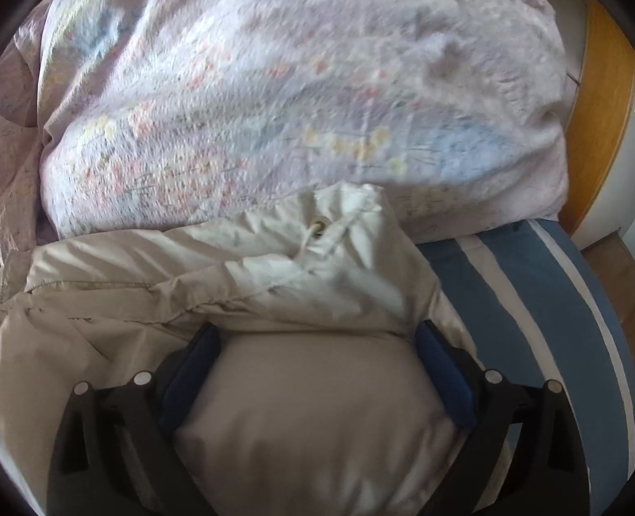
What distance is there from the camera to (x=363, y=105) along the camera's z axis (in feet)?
0.278

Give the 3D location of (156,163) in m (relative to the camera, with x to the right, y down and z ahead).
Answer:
(-0.071, -0.041, 0.088)

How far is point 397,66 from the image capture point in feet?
0.245

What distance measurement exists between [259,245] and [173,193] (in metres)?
0.047

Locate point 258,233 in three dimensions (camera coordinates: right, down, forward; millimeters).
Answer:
(-26, -11, 109)

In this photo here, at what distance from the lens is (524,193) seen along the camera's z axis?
153 mm

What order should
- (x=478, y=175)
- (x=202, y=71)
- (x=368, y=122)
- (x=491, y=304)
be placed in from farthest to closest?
(x=491, y=304), (x=478, y=175), (x=368, y=122), (x=202, y=71)

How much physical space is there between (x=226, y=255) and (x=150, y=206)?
46mm

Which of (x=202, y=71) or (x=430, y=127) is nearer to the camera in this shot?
(x=202, y=71)

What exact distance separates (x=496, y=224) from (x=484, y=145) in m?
0.093

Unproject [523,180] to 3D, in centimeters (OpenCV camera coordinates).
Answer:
(16.4, -6.2, 14.4)

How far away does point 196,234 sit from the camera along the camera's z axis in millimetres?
108

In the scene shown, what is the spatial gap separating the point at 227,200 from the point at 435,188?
0.335 ft

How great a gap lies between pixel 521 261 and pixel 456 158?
132 millimetres

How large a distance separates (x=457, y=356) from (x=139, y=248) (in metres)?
0.145

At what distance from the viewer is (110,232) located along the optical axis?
0.102 m

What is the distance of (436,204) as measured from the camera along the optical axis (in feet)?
0.414

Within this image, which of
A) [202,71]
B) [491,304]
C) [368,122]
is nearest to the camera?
[202,71]

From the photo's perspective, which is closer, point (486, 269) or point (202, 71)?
point (202, 71)

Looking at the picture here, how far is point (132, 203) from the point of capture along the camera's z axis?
9.6 centimetres

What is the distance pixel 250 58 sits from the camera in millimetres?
67

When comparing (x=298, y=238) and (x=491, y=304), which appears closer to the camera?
(x=298, y=238)

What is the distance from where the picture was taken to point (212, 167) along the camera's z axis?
9.4 centimetres
